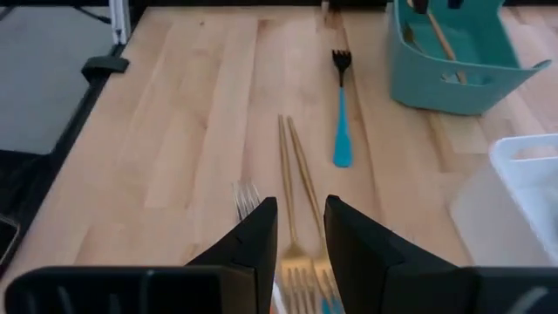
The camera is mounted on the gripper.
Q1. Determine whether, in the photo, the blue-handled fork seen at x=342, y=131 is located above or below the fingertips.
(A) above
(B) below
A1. (A) above

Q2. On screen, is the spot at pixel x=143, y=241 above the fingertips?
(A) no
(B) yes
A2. (A) no

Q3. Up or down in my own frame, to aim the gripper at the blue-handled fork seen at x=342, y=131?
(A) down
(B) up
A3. (A) down

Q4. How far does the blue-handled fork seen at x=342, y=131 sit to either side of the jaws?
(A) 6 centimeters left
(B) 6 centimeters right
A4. (B) 6 centimeters right

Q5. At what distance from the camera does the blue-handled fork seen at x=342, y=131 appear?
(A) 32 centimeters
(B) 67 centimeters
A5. (A) 32 centimeters

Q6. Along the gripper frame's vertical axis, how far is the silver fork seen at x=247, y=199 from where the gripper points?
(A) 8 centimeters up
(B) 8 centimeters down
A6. (B) 8 centimeters down

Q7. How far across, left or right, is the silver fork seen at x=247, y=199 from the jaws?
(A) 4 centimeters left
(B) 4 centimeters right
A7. (A) 4 centimeters left

